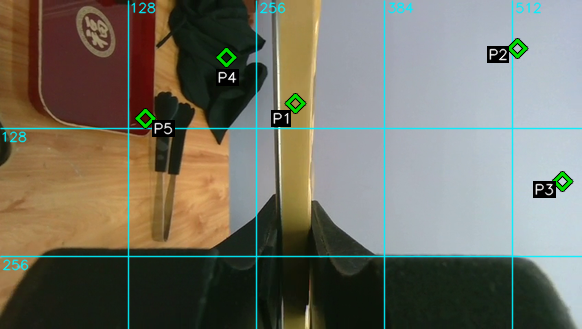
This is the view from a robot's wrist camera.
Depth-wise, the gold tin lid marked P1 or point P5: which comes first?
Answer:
the gold tin lid marked P1
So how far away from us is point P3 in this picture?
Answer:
0.716 meters
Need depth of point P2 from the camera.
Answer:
0.720 meters
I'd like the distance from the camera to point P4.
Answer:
0.573 meters
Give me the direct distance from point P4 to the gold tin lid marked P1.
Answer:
0.537 meters
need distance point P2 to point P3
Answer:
0.345 meters
